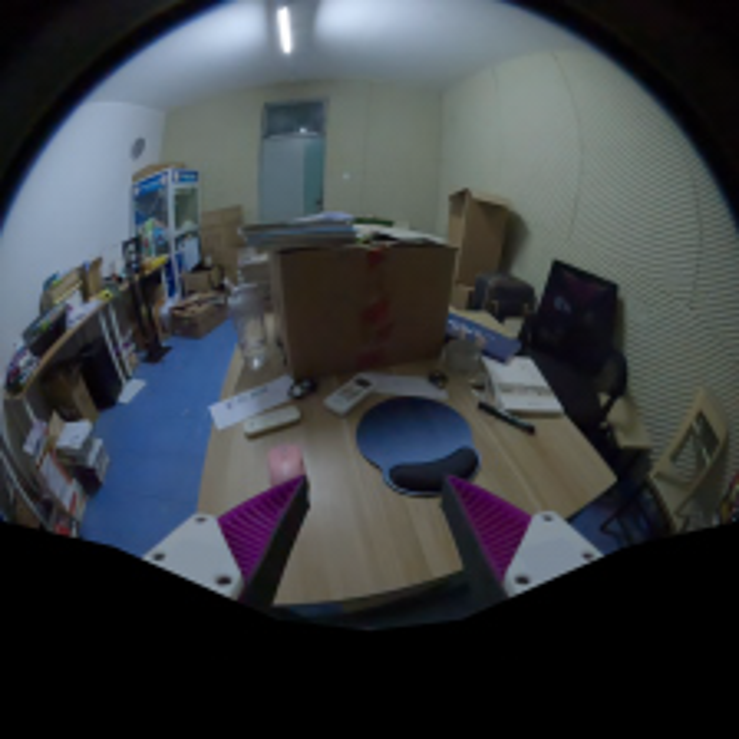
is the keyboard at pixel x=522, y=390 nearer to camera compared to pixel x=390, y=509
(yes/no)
no
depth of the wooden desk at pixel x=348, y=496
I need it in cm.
42.9 cm
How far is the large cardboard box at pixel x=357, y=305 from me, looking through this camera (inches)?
24.6 in
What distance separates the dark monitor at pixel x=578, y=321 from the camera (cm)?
121.4 cm
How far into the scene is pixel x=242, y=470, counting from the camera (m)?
0.455 m
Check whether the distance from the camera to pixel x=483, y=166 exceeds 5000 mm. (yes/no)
no
